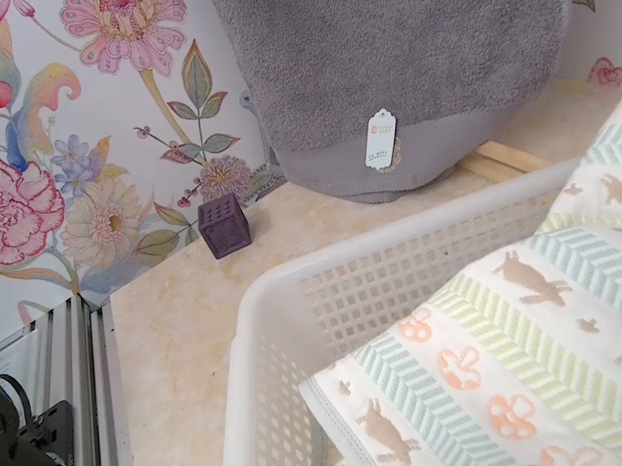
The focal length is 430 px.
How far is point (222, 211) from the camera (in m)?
0.580
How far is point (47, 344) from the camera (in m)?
0.608
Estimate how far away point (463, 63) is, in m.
0.455
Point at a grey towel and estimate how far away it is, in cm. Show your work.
Position in the image: (389, 1)
Opposite edges: (234, 47), (560, 47)
Size in the image = 560 - 234 = 326 px
Real size: about 35.9 cm
Distance = focal length * real size / size in the image = 430 * 35.9 / 326 = 47.4 cm
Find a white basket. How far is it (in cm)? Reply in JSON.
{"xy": [330, 299], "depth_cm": 36.1}
